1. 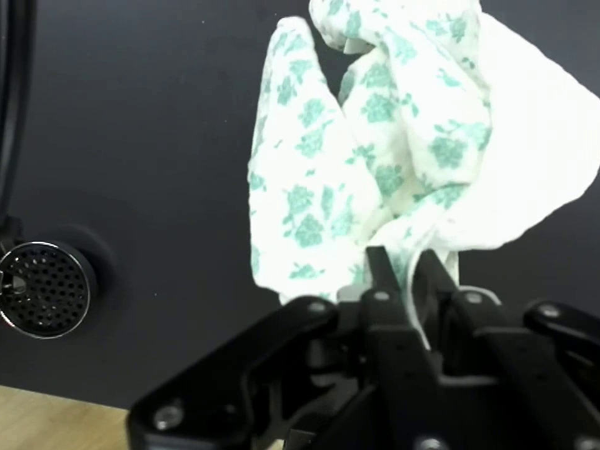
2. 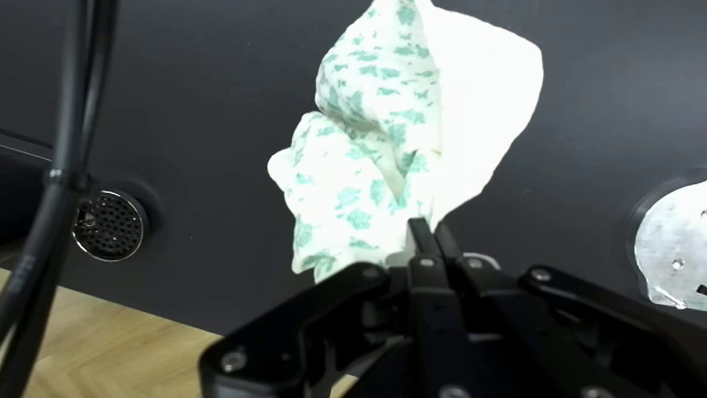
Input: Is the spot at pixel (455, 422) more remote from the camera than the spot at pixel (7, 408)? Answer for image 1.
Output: No
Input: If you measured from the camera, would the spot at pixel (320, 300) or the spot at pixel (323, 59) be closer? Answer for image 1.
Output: spot at pixel (320, 300)
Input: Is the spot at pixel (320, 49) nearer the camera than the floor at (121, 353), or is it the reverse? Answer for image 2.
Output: spot at pixel (320, 49)
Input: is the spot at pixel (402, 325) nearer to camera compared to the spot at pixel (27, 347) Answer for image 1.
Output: Yes
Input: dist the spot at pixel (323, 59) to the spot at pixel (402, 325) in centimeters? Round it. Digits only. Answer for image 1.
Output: 35
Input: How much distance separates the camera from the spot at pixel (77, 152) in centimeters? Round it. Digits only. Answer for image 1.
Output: 44
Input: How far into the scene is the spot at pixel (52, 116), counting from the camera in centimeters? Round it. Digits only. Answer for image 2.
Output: 50
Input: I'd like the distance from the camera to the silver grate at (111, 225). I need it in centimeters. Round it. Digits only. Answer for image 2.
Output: 50
